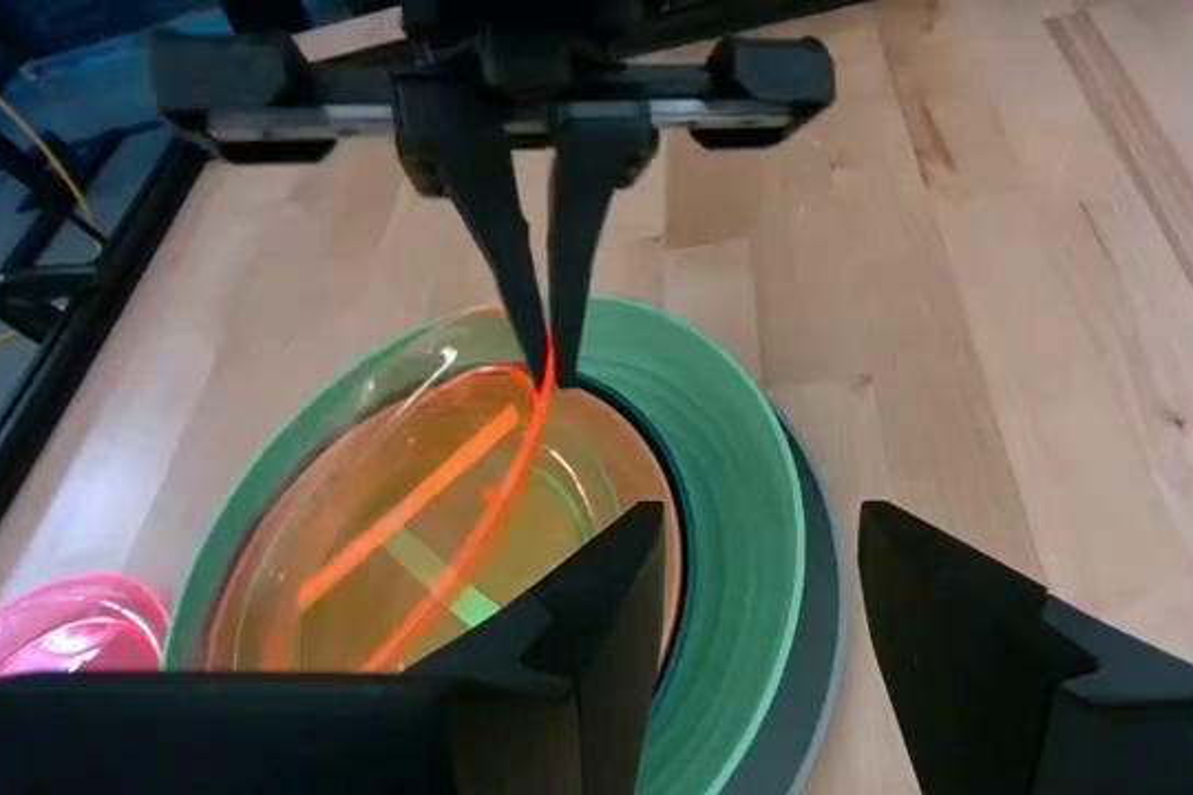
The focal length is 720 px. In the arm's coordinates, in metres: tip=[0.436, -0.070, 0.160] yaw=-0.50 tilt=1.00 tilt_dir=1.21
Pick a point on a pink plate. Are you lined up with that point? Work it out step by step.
Pink plate: pixel (85, 626)
Going straight down, the gripper lands at: (828, 748)
Error right in the image: about -0.340 m
Error up in the image: about 0.066 m
Image right, in the arm's axes = (cos(yaw), sin(yaw)) = (cos(-0.50), sin(-0.50)) = (0.878, -0.479)
Image up, in the arm's axes = (-sin(yaw), cos(yaw)) = (0.479, 0.878)
Move = error right * image right + error up * image up = -0.340 * (0.878, -0.479) + 0.066 * (0.479, 0.878) = (-0.267, 0.221) m
New position = tip + move = (0.436, -0.070) + (-0.267, 0.221) = (0.169, 0.151) m
Distance to move = sqrt((-0.267)^2 + 0.221^2) = 0.347 m
Lined up (within 0.02 m)? 0.347 >= 0.02, so no
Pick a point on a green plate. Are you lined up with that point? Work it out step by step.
Green plate: pixel (690, 389)
Going straight down, the gripper lands at: (828, 748)
Error right in the image: about -0.042 m
Error up in the image: about 0.137 m
Image right, in the arm's axes = (cos(yaw), sin(yaw)) = (cos(-0.50), sin(-0.50)) = (0.878, -0.479)
Image up, in the arm's axes = (-sin(yaw), cos(yaw)) = (0.479, 0.878)
Move = error right * image right + error up * image up = -0.042 * (0.878, -0.479) + 0.137 * (0.479, 0.878) = (0.029, 0.140) m
New position = tip + move = (0.436, -0.070) + (0.029, 0.140) = (0.465, 0.070) m
Distance to move = sqrt(0.029^2 + 0.140^2) = 0.143 m
Lined up (within 0.02 m)? 0.143 >= 0.02, so no
